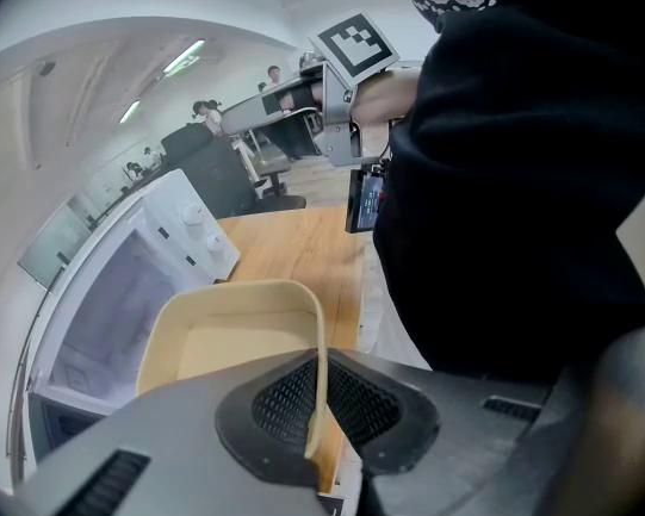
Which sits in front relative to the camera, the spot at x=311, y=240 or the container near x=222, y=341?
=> The closer one is the container near x=222, y=341.
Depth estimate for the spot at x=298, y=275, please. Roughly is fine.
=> I'd say 36 centimeters.
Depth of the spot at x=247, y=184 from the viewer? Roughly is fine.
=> About 136 centimeters.
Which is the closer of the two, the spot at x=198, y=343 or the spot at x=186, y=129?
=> The spot at x=198, y=343 is closer to the camera.
